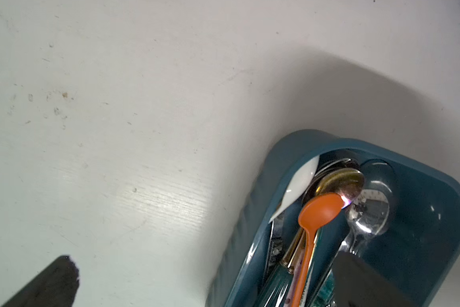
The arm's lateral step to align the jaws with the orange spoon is 0.100 m right.
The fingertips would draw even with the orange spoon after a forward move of 0.110 m.
